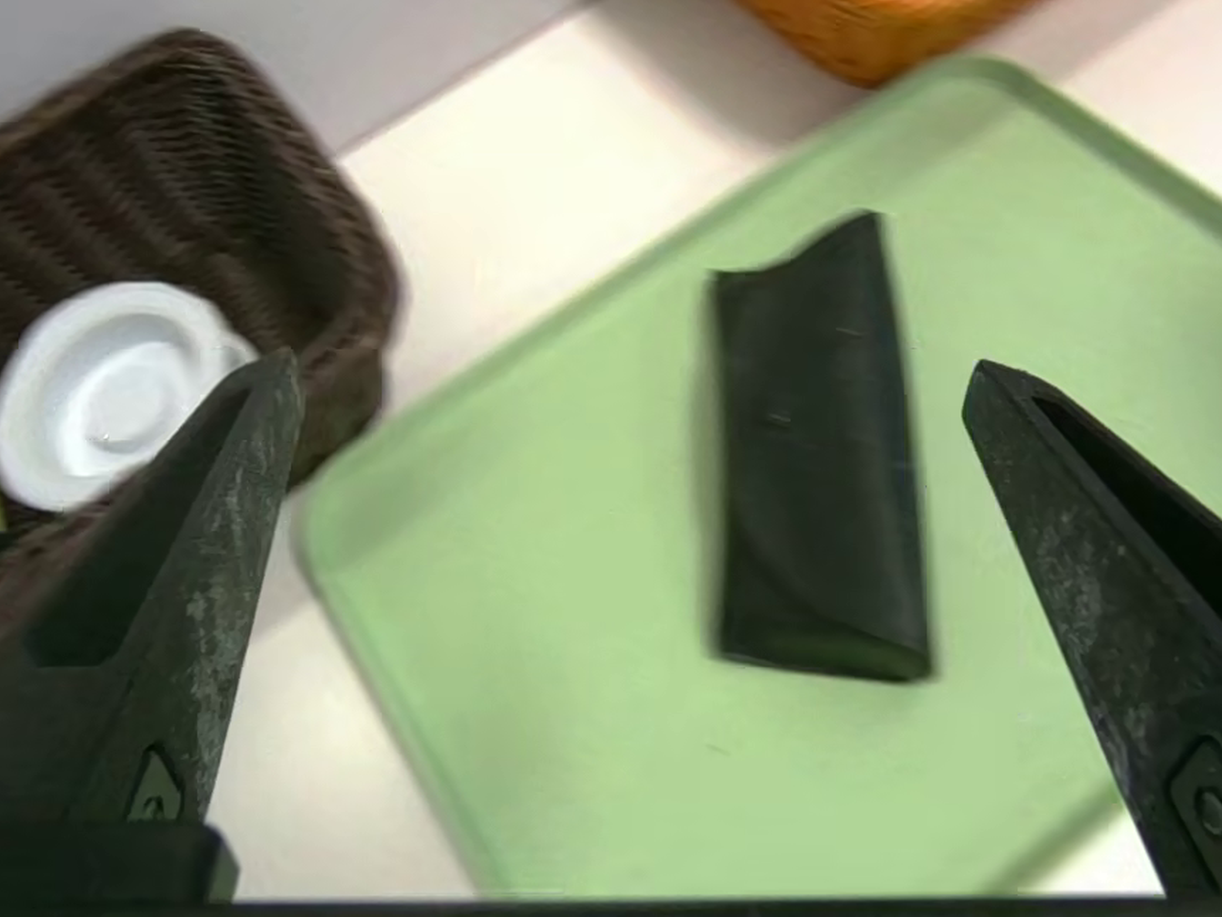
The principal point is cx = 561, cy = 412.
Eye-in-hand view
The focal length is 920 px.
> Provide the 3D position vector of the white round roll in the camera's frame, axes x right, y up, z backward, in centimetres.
(-19.4, 0.8, -38.4)
